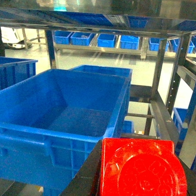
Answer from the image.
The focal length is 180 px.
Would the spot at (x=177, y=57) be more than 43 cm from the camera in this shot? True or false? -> true
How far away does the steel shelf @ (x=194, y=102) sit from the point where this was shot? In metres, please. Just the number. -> 0.355
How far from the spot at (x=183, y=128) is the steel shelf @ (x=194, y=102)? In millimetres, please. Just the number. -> 76
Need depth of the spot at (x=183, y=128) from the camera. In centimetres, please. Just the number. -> 39.8
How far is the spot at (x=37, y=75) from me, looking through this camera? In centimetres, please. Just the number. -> 65.0
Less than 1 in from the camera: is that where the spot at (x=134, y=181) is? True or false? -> false
